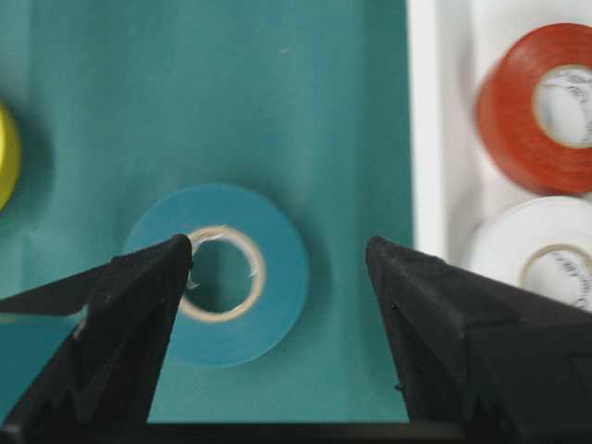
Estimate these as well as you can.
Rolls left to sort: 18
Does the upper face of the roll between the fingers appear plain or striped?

Plain, without stripes.

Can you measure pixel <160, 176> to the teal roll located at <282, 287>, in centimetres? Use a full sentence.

The 3D distance between pixel <160, 176> and the teal roll located at <282, 287> comes to 7.1 centimetres.

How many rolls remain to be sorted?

18 rolls

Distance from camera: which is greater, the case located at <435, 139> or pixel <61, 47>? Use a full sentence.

Of the case located at <435, 139> and pixel <61, 47>, the more remote from the camera is pixel <61, 47>.

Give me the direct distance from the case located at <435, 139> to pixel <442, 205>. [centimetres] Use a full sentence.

Taking depth into account, the case located at <435, 139> and pixel <442, 205> are 2.5 centimetres apart.

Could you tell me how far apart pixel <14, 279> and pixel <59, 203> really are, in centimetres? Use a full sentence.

The Euclidean distance from pixel <14, 279> to pixel <59, 203> measures 3.5 centimetres.

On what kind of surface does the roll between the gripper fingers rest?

A flat teal surface.

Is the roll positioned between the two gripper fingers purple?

No, it is blue.

